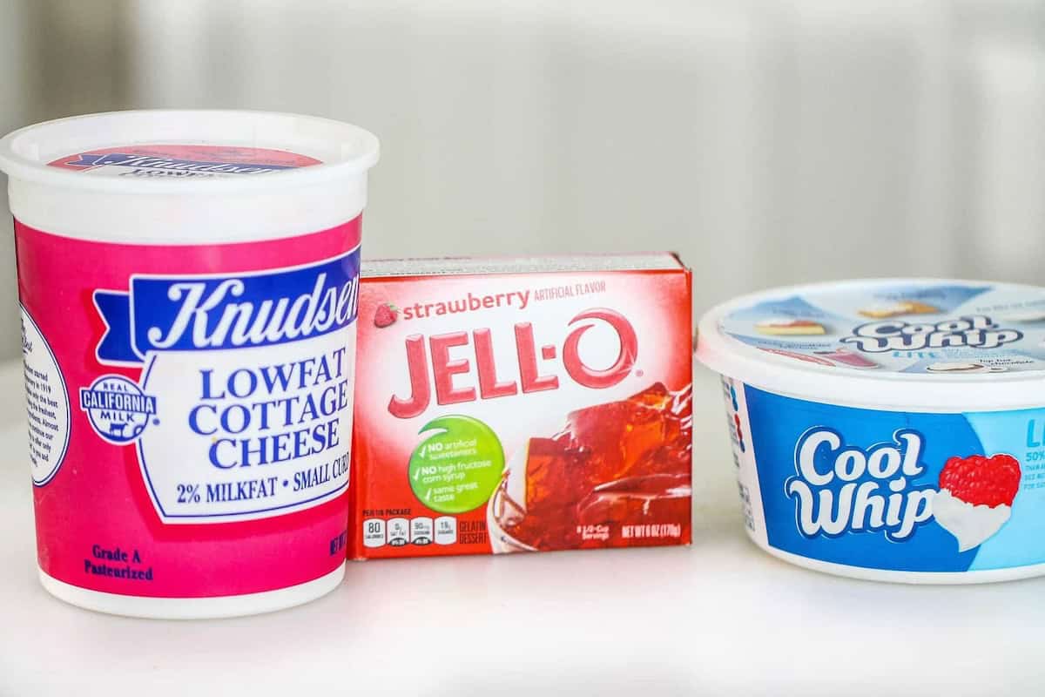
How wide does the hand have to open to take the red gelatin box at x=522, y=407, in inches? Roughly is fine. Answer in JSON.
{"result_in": 4}
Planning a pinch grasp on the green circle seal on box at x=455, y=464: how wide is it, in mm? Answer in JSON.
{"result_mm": 31}
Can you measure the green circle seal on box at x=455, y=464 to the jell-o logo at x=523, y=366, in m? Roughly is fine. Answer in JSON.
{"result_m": 0.04}
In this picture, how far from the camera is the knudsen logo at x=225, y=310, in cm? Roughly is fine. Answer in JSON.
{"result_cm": 59}
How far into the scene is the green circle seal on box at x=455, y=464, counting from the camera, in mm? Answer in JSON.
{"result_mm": 650}
